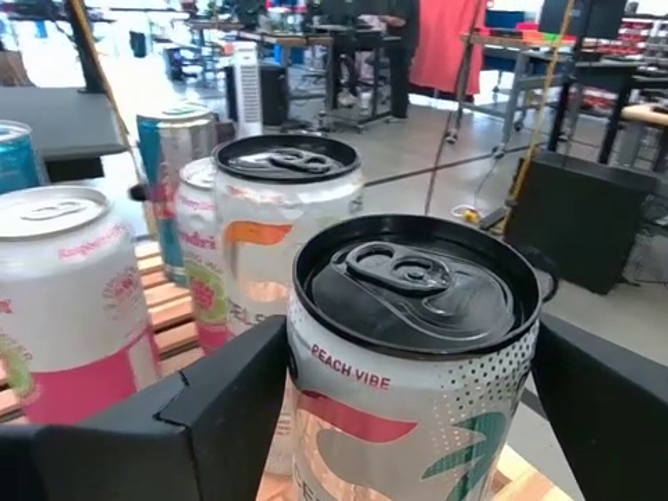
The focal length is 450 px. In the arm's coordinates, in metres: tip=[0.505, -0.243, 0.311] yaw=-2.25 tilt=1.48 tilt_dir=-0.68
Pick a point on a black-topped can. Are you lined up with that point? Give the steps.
Black-topped can: pixel (408, 347)
Where the gripper would land if it went straight down: (413, 328)
Offset right in the picture ≈ -0.004 m
Offset up in the picture ≈ -0.027 m
Picture right, in the arm's axes = (cos(yaw), sin(yaw)) = (cos(-2.25), sin(-2.25)) = (-0.628, -0.778)
Picture up, in the arm's axes = (-sin(yaw), cos(yaw)) = (0.778, -0.628)
Move = offset right × picture right + offset up × picture up = -0.004 × (-0.628, -0.778) + (-0.027) × (0.778, -0.628) = (-0.018, 0.020) m
New position = tip + move = (0.505, -0.243) + (-0.018, 0.020) = (0.487, -0.223) m
Length of the move = √((-0.018)² + 0.020²) = 0.027 m
Lined up (within 0.02 m)? 0.027 ≥ 0.02, so no
